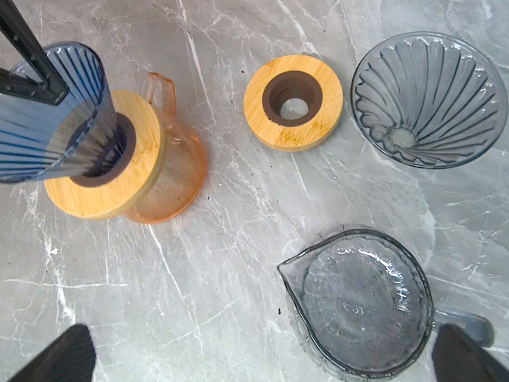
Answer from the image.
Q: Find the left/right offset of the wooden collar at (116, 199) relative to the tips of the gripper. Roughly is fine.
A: 11cm to the left or so.
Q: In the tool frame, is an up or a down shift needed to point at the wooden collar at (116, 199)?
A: Go down.
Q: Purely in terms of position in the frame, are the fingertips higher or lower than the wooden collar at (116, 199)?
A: The fingertips are lower in the frame.
